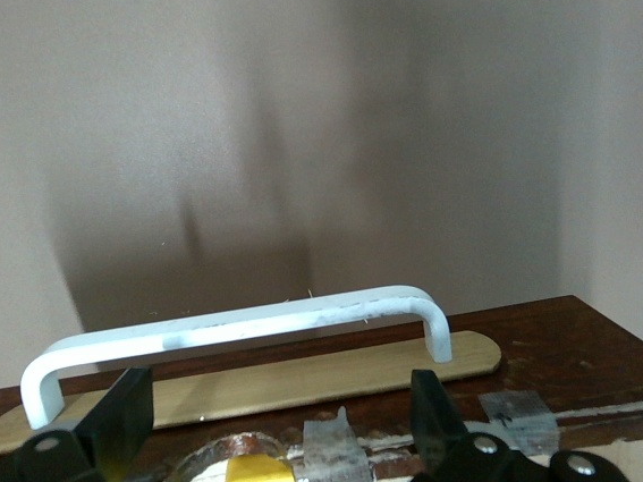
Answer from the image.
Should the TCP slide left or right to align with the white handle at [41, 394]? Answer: left
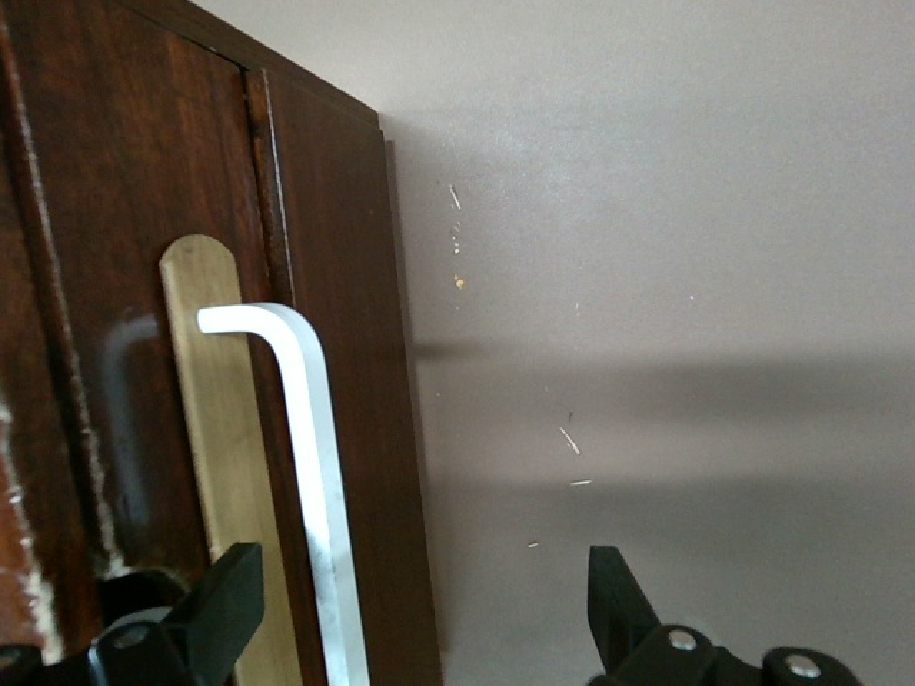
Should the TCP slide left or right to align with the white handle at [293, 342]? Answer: left
